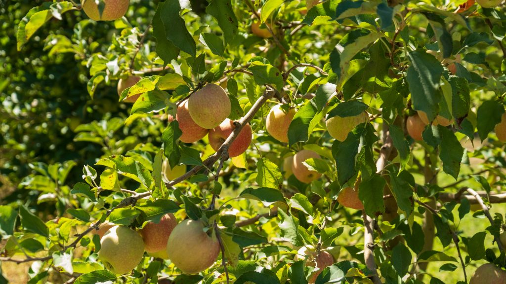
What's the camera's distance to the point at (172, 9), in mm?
It's roughly 1067mm from the lens.
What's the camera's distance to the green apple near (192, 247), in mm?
It's roughly 1031mm from the lens.
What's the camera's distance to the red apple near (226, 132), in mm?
It's roughly 1232mm from the lens.
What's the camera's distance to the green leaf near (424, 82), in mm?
It's roughly 934mm from the lens.
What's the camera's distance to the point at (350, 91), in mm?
It's roughly 1135mm from the lens.
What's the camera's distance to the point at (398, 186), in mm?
It's roughly 1210mm from the lens.
